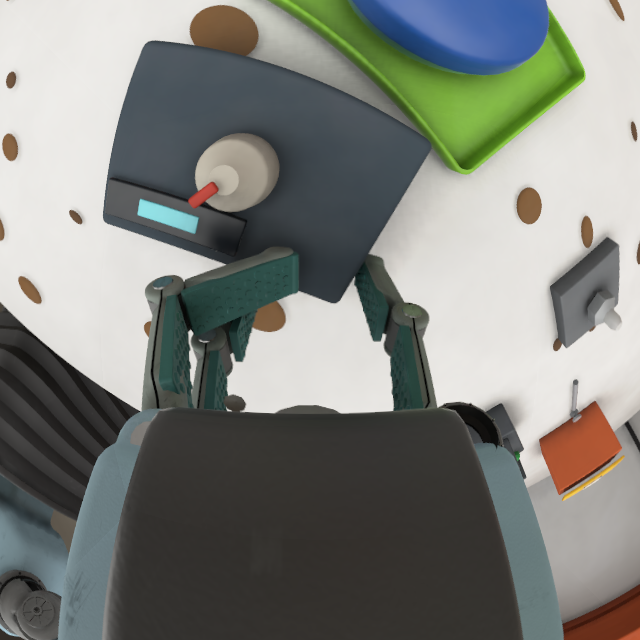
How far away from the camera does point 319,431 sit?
0.072 ft

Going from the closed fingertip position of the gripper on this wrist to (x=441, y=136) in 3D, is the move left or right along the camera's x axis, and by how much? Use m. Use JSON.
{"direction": "right", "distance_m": 0.075}

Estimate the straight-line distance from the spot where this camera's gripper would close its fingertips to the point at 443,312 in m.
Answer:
0.13

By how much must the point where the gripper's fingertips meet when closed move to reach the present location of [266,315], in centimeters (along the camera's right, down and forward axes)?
(-3.2, 1.3, 6.8)

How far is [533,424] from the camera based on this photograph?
1.178 feet

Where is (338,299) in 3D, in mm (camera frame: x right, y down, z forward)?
(9, -10, 136)

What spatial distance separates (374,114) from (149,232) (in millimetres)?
108

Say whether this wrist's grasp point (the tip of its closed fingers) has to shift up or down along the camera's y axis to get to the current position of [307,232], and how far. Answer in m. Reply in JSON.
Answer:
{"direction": "up", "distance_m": 0.020}

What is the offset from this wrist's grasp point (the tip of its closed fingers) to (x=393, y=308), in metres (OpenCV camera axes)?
(0.034, 0.012, -0.029)

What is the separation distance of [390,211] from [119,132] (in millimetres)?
123

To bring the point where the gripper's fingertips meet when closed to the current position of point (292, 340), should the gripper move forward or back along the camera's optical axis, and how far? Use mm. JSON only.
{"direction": "forward", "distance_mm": 86}

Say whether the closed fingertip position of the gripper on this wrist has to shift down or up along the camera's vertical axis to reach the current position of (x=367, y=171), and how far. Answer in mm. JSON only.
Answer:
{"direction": "up", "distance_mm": 42}

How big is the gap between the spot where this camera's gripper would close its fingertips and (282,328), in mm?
84

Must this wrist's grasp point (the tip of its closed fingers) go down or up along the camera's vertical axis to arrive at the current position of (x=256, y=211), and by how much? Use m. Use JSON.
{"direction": "up", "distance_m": 0.028}

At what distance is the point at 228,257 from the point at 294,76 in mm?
82

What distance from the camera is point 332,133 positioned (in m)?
0.09

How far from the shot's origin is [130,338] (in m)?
0.21

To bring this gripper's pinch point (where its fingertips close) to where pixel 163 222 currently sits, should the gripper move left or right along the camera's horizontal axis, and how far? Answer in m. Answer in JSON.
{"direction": "left", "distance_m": 0.061}

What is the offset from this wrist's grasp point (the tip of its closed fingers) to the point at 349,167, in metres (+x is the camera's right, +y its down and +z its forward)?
(0.018, -0.043, -0.034)

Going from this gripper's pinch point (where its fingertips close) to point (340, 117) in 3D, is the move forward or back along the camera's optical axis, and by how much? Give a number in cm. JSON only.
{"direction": "back", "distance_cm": 4.7}
